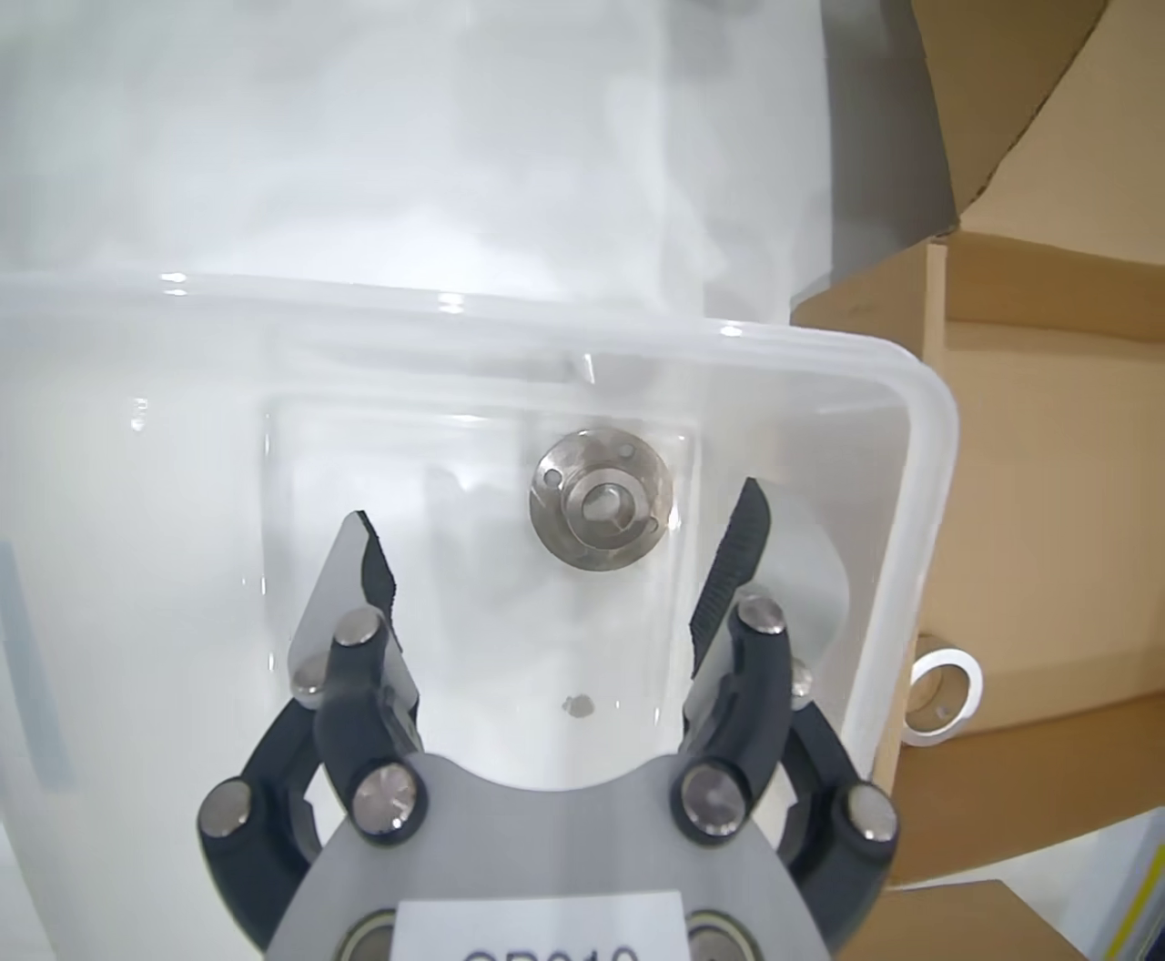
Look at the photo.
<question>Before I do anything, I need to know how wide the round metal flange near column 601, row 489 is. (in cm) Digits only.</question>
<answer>6.0</answer>
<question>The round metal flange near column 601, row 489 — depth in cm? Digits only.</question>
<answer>18.4</answer>
